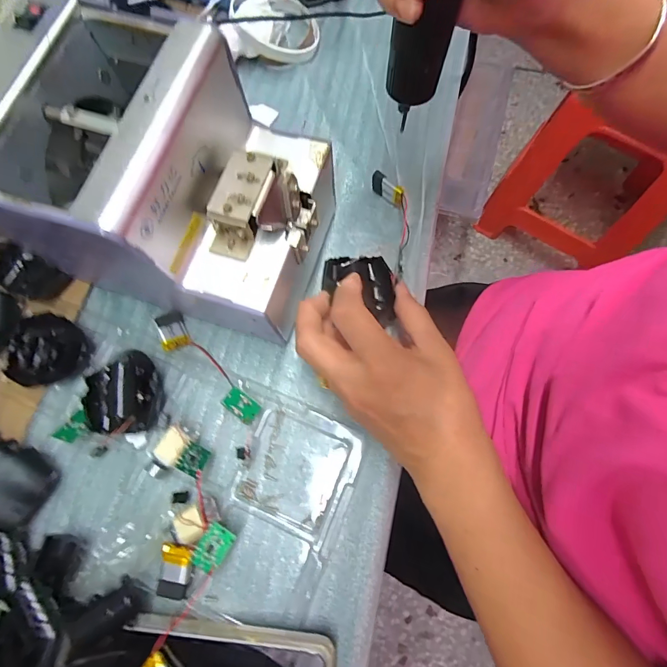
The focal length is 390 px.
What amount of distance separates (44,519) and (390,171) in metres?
0.38

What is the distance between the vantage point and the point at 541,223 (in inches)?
37.47

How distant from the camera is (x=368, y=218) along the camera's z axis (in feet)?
1.09

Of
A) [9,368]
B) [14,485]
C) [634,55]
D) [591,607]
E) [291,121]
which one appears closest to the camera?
[591,607]

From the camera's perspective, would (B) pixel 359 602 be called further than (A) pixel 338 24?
No

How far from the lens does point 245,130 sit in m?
0.26

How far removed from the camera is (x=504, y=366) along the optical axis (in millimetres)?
333

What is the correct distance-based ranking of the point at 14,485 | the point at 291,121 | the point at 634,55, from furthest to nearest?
the point at 291,121
the point at 14,485
the point at 634,55

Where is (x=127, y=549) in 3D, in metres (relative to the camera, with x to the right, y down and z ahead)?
(-0.137, 0.144, 0.265)

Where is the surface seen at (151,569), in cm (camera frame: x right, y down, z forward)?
(-11.7, 15.1, 25.4)

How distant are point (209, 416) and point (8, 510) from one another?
0.14 metres

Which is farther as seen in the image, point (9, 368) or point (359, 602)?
point (9, 368)

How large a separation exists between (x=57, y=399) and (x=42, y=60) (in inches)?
8.88

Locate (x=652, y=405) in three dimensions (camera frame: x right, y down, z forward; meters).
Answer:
(0.148, 0.033, 0.181)

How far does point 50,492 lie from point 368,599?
230 mm

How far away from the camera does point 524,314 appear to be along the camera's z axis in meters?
0.35

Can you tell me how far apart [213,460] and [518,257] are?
1.03 meters

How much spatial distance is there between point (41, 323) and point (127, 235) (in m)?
0.17

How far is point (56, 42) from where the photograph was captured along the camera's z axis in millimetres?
207

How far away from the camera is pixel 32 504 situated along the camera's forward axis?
0.871 ft

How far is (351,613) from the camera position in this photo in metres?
0.25

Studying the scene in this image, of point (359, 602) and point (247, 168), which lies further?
point (359, 602)

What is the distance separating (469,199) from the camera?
2.434 ft
